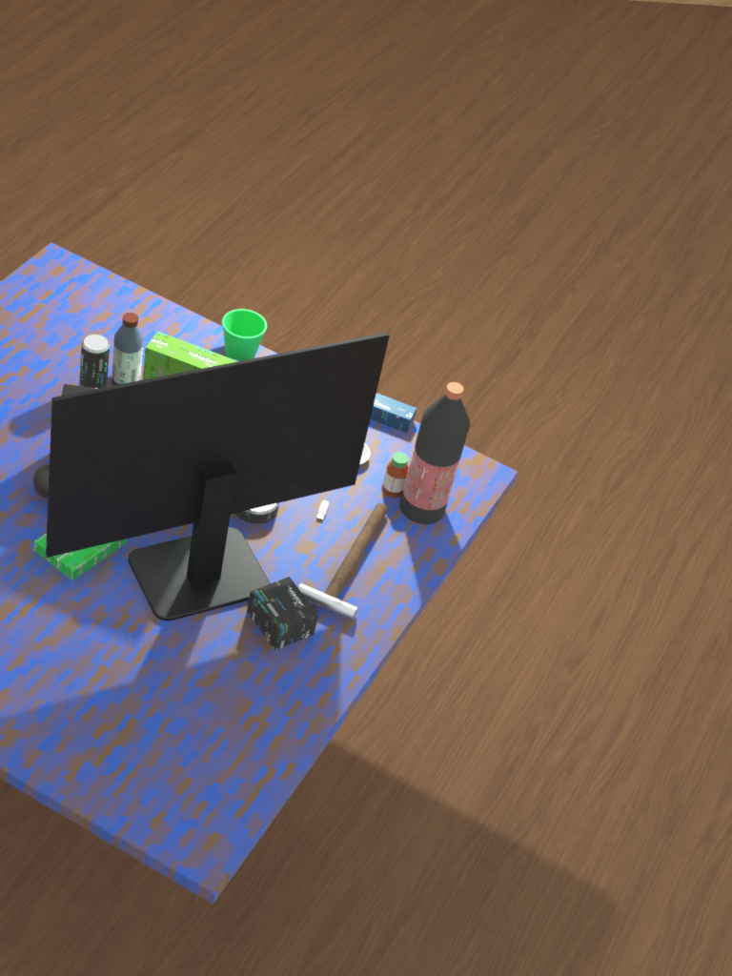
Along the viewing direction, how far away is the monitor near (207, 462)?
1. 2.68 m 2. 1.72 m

1. 2.68 m

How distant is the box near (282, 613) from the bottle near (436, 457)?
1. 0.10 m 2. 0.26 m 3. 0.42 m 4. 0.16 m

3. 0.42 m

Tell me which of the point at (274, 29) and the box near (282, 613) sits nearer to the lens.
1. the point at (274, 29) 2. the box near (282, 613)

2. the box near (282, 613)

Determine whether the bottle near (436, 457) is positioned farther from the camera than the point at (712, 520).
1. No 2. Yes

1. No

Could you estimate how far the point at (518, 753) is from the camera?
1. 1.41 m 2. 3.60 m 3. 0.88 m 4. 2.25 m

2. 3.60 m

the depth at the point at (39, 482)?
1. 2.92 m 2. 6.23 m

1. 2.92 m

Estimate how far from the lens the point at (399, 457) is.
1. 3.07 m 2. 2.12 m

1. 3.07 m

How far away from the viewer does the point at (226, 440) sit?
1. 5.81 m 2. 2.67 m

2. 2.67 m

